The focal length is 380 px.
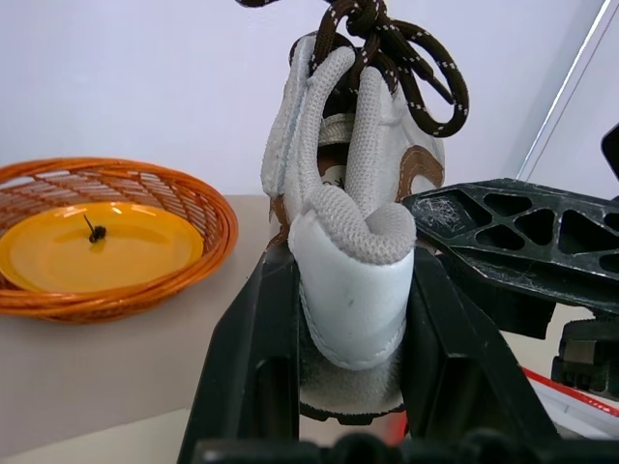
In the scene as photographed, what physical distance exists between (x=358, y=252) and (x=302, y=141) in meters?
0.046

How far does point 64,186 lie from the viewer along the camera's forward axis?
44.8 cm

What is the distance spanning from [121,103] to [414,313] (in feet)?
2.285

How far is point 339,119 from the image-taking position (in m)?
0.106

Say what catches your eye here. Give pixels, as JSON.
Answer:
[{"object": "dark laces", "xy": [405, 52]}]

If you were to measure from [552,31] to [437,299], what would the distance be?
3.452 ft

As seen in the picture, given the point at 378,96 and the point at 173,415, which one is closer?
the point at 378,96

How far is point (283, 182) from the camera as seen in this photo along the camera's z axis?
99mm

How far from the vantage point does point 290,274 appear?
73 millimetres

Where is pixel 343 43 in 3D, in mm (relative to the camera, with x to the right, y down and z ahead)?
(10, -53, 106)

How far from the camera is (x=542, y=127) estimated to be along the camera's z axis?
100.3 centimetres

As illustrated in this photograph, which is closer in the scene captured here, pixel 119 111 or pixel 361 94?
pixel 361 94

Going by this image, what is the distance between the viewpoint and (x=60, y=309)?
26.7 cm

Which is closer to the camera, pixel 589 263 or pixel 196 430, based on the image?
pixel 196 430

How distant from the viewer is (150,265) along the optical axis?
40.2cm

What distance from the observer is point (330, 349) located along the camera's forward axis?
0.232 ft

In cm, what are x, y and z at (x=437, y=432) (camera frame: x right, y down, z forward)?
(2.2, 3.5, 6.5)
